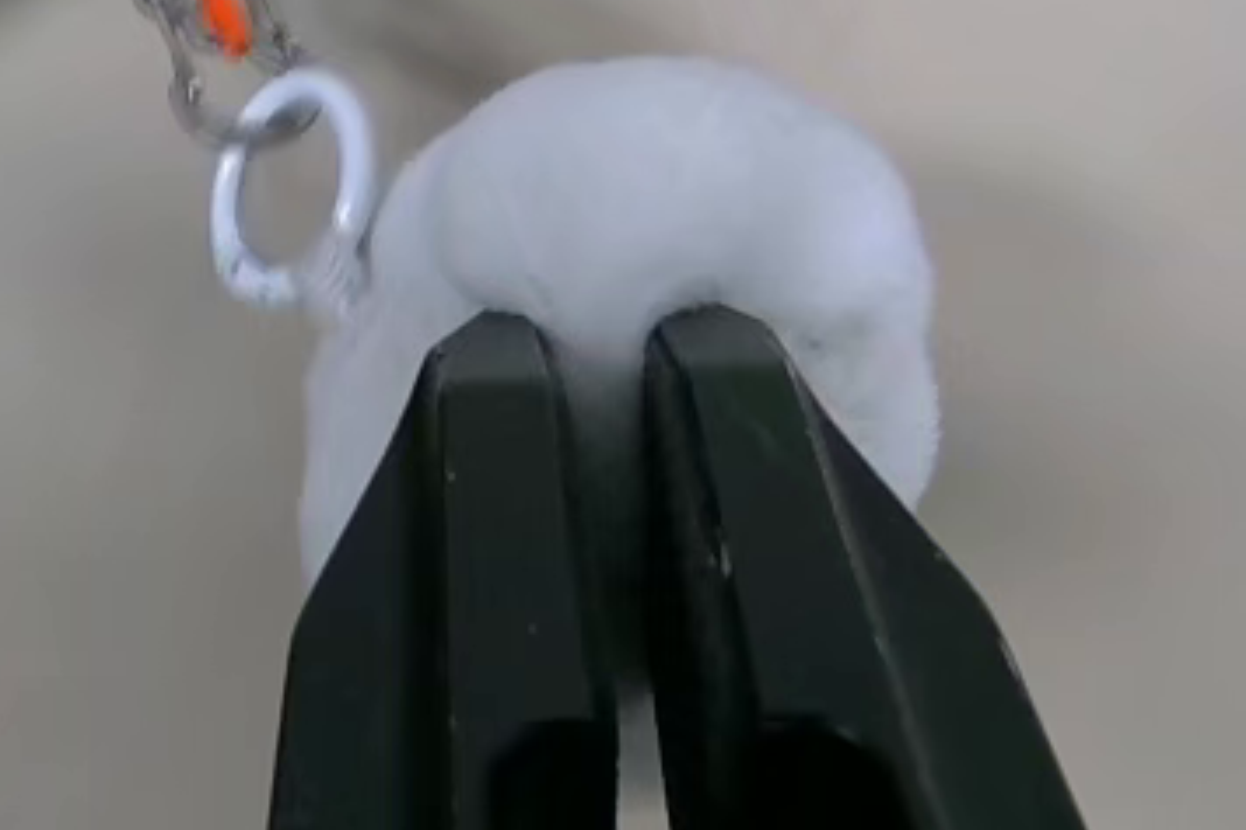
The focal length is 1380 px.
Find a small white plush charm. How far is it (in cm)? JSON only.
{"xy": [698, 222], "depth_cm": 9.1}
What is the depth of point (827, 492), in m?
0.070
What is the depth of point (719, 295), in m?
0.089
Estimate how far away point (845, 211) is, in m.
0.097
